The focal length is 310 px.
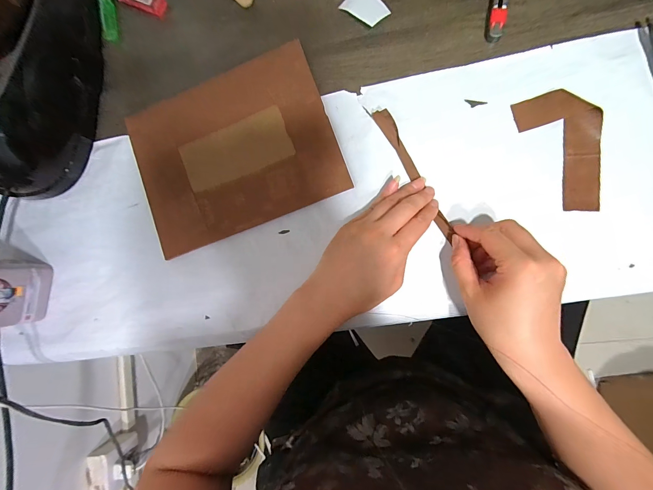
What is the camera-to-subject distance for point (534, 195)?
30.9 cm

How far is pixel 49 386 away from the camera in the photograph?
0.538 m

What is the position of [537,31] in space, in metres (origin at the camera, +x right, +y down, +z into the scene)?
(0.221, -0.224, 0.320)

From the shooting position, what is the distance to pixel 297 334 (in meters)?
0.282

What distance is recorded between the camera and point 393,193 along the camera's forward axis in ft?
1.023

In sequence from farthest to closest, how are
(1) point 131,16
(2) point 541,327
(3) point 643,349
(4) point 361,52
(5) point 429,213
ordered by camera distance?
1. (3) point 643,349
2. (1) point 131,16
3. (4) point 361,52
4. (5) point 429,213
5. (2) point 541,327

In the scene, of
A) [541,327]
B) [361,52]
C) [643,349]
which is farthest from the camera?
[643,349]

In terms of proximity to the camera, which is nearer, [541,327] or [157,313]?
[541,327]

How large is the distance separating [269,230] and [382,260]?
0.462 ft

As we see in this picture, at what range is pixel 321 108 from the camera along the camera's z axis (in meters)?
0.344

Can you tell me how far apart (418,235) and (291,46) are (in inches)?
10.22

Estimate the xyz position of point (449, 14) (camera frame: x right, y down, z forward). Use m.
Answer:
(0.134, -0.251, 0.333)

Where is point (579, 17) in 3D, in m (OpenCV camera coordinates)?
(0.261, -0.235, 0.315)

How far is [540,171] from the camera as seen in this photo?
310 millimetres

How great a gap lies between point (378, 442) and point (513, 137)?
34.3cm

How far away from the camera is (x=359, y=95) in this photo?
33.9 cm

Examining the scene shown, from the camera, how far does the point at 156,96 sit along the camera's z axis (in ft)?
1.272

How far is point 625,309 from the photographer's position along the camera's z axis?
3.077 feet

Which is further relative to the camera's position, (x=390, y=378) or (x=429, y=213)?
(x=390, y=378)

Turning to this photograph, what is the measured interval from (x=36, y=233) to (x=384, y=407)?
0.476 metres

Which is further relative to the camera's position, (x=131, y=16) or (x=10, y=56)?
(x=131, y=16)

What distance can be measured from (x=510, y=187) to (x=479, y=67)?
13.2 centimetres

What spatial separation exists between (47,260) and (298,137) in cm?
34.7
